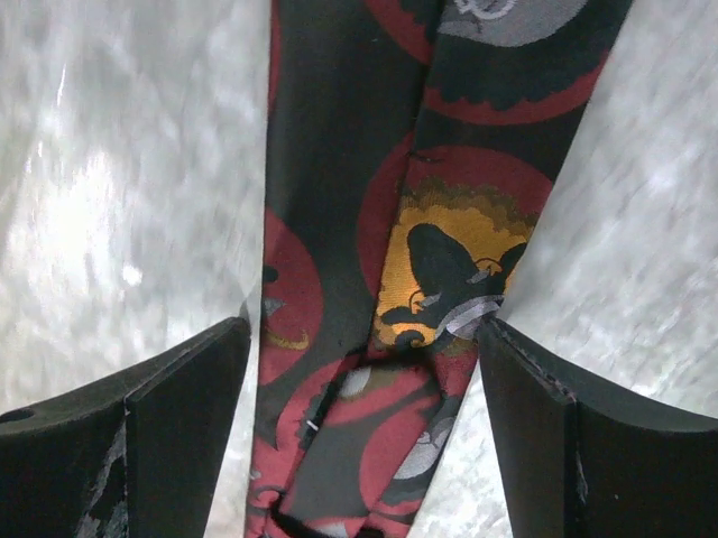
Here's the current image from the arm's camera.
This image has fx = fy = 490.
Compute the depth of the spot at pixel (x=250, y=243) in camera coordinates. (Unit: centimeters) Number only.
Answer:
14.0
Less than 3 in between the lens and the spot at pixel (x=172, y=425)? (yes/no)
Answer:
no
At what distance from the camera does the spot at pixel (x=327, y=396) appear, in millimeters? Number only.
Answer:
160
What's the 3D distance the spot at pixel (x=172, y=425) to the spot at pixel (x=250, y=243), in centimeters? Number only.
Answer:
5.6
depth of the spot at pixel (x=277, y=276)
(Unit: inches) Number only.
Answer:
5.6
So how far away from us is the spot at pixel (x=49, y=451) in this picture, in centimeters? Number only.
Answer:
6.4
